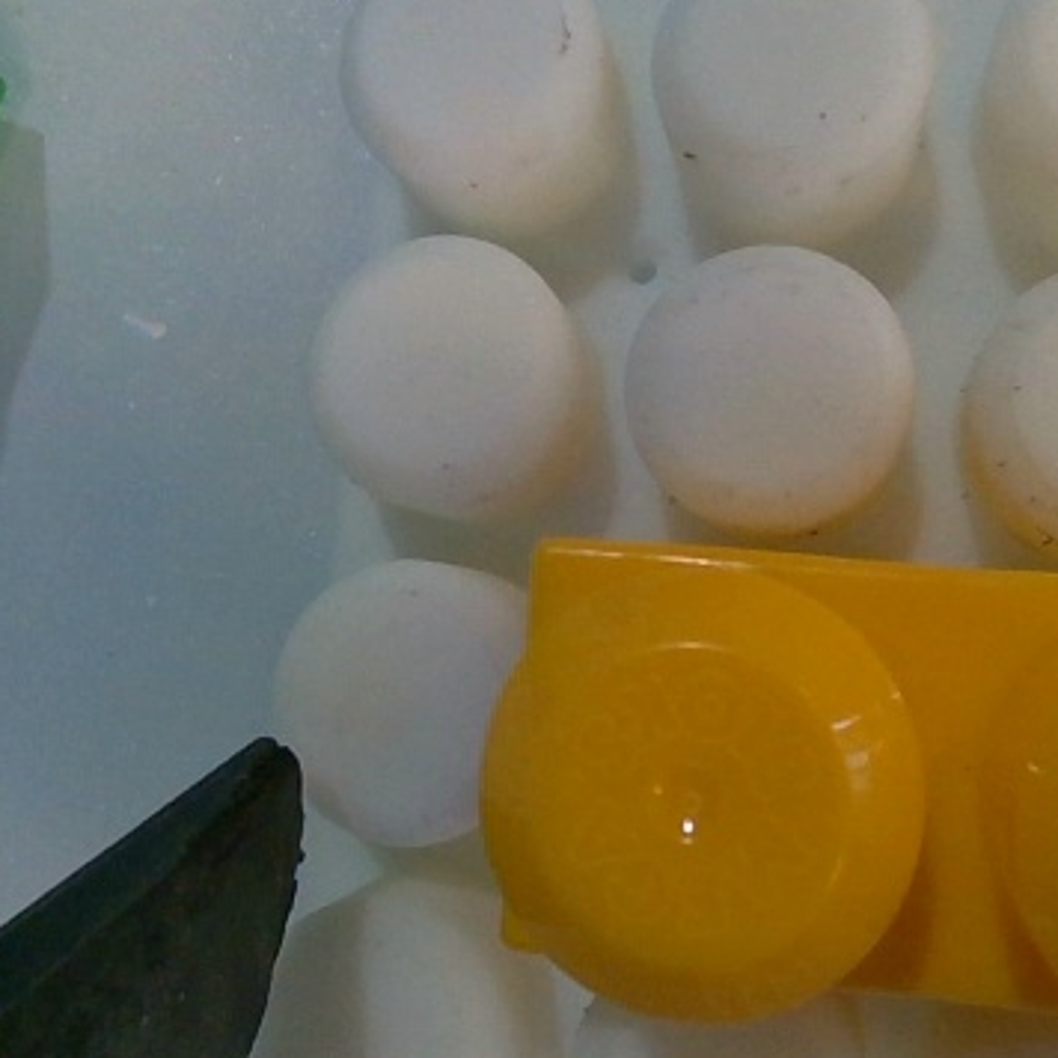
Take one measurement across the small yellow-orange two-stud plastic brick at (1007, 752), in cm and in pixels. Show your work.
Physical size: about 2.9 cm
Edges: (986, 1005), (1022, 575)
Size in the image = sqrt((1022 - 986)^2 + (1005 - 575)^2) = 432 px
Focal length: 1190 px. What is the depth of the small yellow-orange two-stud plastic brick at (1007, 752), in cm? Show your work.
Distance from the camera = focal length * physical size / size in the image = 1190 * 2.9 / 432 = 8.0 cm
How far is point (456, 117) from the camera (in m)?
0.114
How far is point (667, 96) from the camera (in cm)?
11.0
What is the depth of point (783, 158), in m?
0.108
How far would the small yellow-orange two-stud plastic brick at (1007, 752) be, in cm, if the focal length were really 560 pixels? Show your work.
Distance from the camera = focal length * physical size / size in the image = 560 * 2.9 / 432 = 3.8 cm
